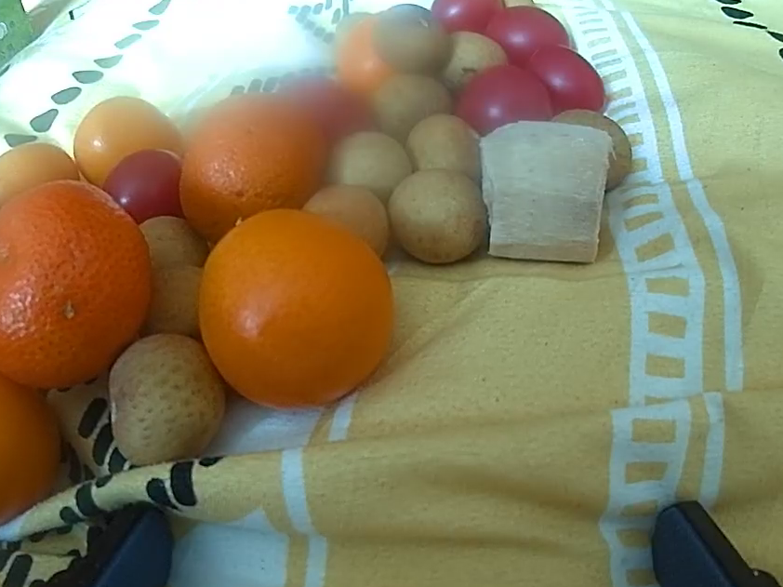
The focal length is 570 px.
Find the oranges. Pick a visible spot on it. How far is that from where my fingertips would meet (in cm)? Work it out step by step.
Where the fingertips would meet: at (405, 514), depth ≈ 12.9 cm
Oranges: at (293, 304), depth ≈ 9.2 cm
Ahead = object depth - fingertip depth = 9.2 - 12.9 = -3.7 cm
Right of the fingertips ≈ -1.9 cm
Down from the fingertips ≈ -4.5 cm
Total distance = √(ahead² + right² + down²) = √((-3.7)² + (-1.9)² + (-4.5)²) = 6.1 cm
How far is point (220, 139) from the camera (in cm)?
12.1
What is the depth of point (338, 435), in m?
0.102
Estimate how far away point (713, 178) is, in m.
0.127
